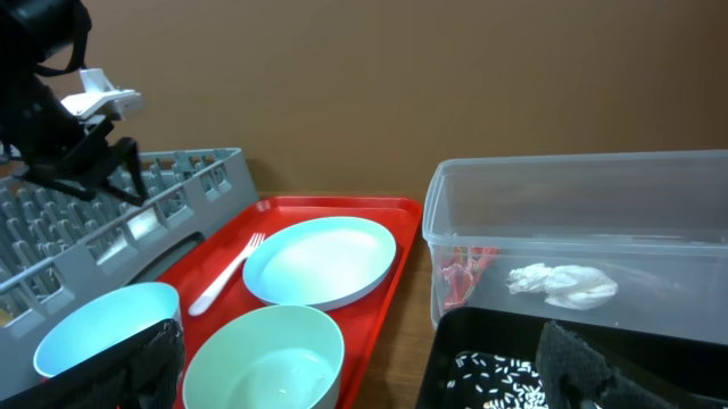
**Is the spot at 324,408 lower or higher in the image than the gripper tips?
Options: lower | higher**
lower

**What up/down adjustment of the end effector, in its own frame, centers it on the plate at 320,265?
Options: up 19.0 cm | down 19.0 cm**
down 19.0 cm

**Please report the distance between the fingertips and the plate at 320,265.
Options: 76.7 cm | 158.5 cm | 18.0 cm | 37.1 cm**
37.1 cm

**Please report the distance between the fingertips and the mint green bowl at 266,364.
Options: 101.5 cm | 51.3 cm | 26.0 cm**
26.0 cm

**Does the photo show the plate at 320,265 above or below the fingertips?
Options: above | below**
above

